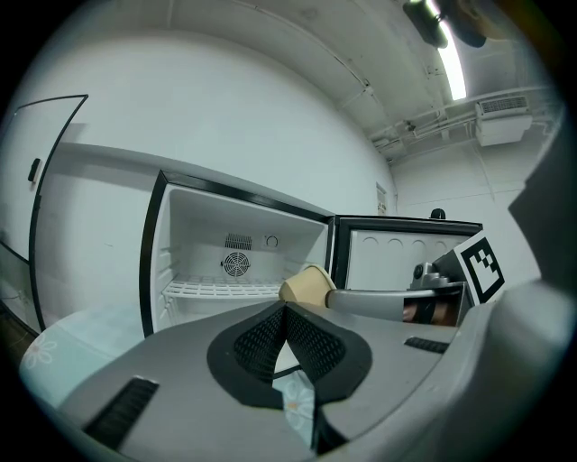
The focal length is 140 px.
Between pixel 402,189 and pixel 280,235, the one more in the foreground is pixel 280,235.
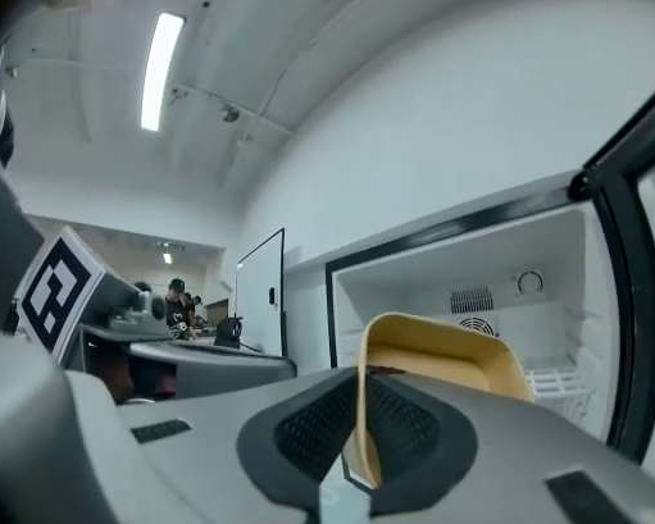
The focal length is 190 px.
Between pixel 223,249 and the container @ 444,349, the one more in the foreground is the container @ 444,349.
